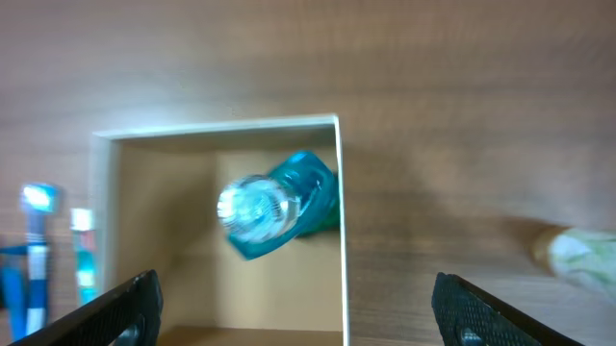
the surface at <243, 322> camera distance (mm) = 313
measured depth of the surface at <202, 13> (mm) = 354
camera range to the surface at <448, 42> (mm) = 309
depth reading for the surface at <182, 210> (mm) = 332
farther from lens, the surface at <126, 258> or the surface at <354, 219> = surface at <354, 219>
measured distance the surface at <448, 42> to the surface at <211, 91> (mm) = 251
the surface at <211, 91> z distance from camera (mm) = 343
